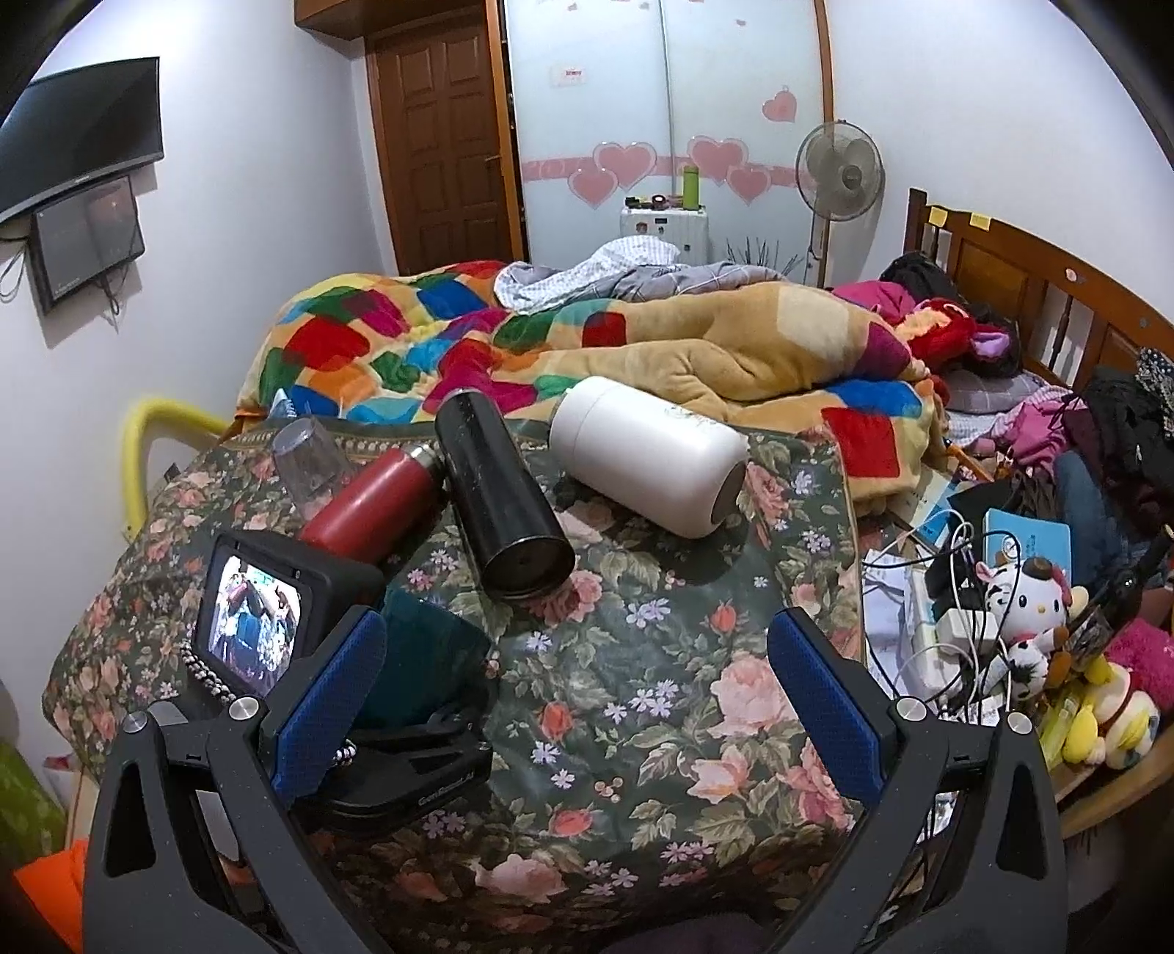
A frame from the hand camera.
If an object at the centre and the yellow tube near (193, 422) were listed from right to left, would the yellow tube be listed before or after the centre object?
after
Which way, right or left, should the robot turn its wrist to bring the yellow tube to the middle of the picture?
left
If depth is the z coordinate along the optical axis, pointing away from the lens, is the depth of the yellow tube higher than that of the white flask?
yes
